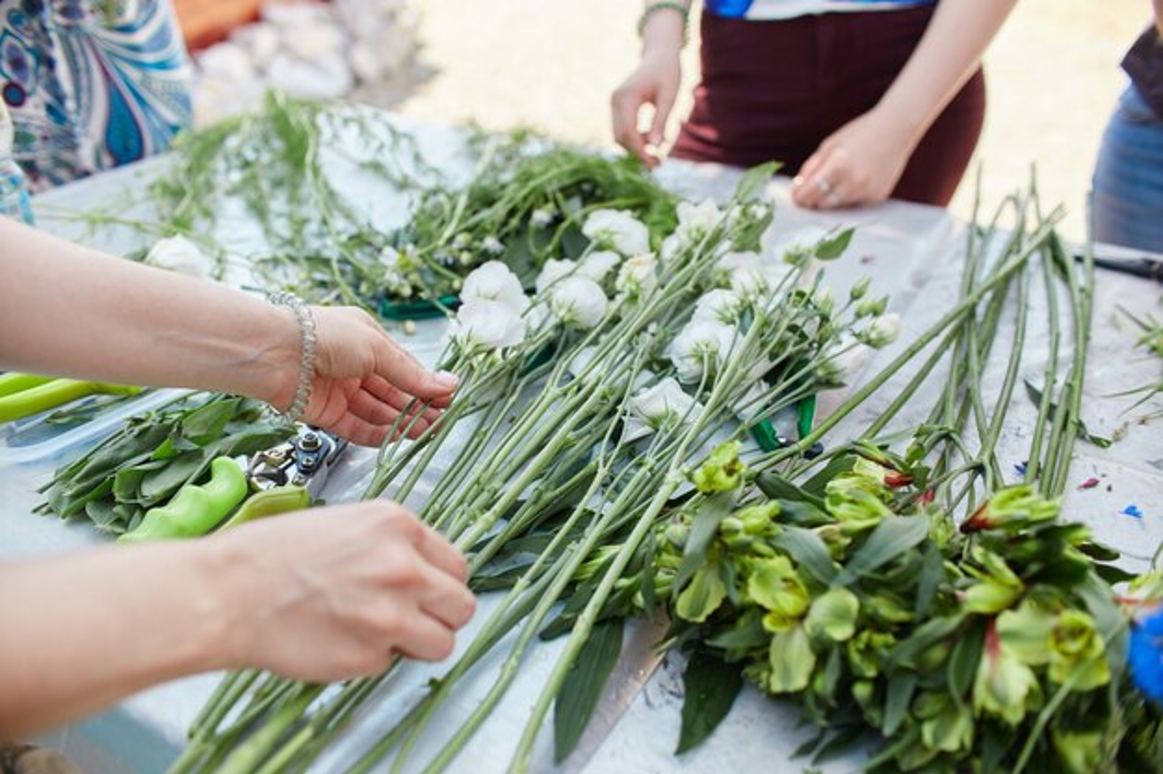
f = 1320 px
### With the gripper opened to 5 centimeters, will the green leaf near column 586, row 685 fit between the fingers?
yes

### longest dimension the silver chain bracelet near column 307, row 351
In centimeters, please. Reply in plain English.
At full length, the silver chain bracelet near column 307, row 351 measures close to 8 centimeters.

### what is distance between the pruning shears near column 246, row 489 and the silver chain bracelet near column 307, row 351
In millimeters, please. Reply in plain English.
Going straight from the pruning shears near column 246, row 489 to the silver chain bracelet near column 307, row 351 covers 91 millimeters.

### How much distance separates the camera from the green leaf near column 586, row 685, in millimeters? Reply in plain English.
From where the picture was taken, the green leaf near column 586, row 685 is about 680 millimeters away.

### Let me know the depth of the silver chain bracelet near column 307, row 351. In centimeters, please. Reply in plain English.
In this image, the depth of the silver chain bracelet near column 307, row 351 is roughly 80 centimeters.

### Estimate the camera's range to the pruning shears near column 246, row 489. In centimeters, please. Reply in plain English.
The pruning shears near column 246, row 489 is at a depth of 78 centimeters.

